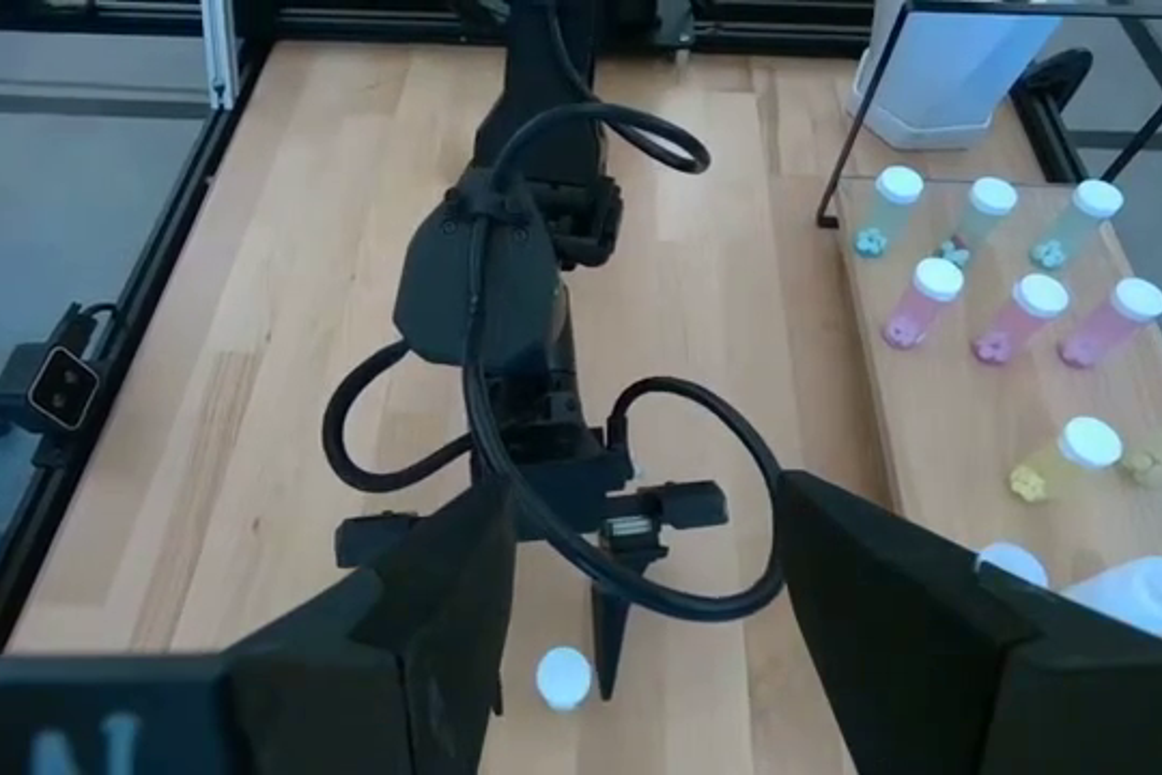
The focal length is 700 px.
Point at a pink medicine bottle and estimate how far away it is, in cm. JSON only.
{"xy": [937, 278], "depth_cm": 40.3}
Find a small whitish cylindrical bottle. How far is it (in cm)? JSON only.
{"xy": [1081, 453], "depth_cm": 34.2}
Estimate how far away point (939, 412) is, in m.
0.426
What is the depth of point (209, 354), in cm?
50.1
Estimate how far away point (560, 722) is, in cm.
37.6
